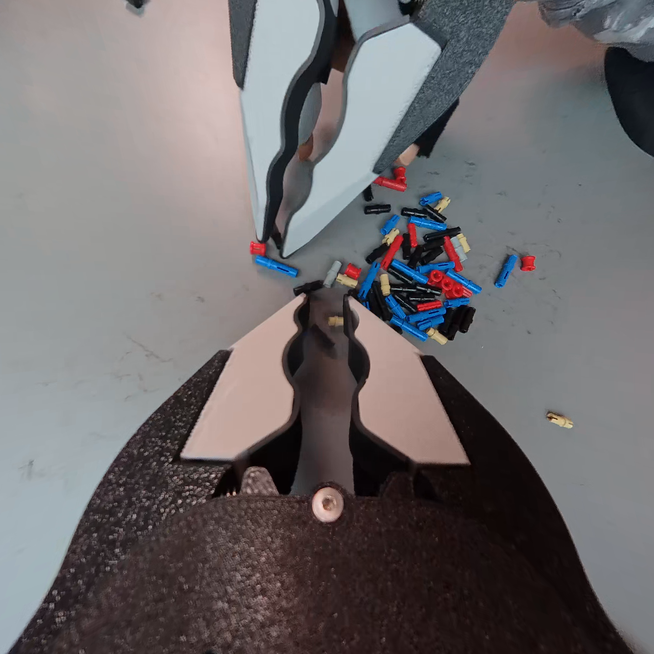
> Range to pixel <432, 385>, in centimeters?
That's 8.3 cm.
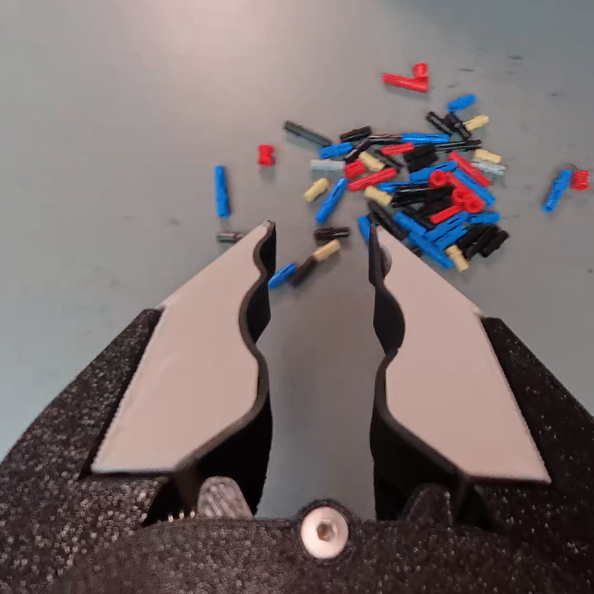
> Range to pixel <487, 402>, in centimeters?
That's 7.3 cm.
